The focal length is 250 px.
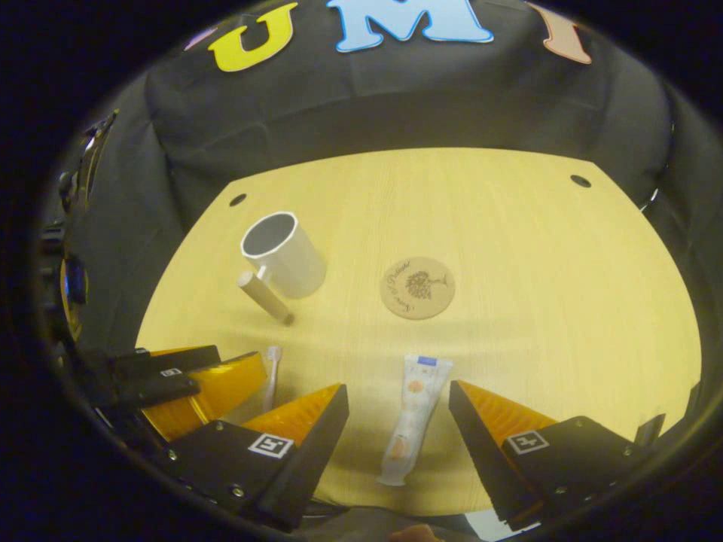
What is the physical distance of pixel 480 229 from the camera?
347 mm

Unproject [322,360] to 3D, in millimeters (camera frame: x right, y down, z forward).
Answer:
(-50, 120, 271)

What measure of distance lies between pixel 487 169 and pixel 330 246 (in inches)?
15.64

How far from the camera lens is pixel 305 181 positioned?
0.562 meters

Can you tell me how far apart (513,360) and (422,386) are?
11.5cm

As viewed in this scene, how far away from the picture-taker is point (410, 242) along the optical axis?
359 mm

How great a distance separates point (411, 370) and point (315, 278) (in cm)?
18.7

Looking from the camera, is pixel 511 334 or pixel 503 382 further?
pixel 511 334

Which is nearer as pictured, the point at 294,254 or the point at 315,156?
the point at 294,254

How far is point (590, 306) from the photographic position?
218 millimetres

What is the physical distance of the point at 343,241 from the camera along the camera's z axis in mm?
392

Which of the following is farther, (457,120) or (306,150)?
(306,150)

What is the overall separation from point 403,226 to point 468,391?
0.313 m

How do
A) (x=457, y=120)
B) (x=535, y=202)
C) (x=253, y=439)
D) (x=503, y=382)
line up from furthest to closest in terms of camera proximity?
(x=457, y=120), (x=535, y=202), (x=503, y=382), (x=253, y=439)

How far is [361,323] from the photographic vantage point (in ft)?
0.961

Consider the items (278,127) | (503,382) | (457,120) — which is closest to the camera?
(503,382)

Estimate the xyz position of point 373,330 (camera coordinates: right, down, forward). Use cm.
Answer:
(1.4, 8.0, 28.3)

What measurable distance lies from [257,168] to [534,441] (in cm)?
88.1

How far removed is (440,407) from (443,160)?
564mm

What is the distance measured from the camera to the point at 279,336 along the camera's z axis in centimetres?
30.3

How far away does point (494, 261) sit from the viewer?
30.5cm

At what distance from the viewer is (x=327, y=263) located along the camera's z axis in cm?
36.8

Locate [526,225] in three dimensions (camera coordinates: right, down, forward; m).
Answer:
(0.270, -0.090, 0.330)
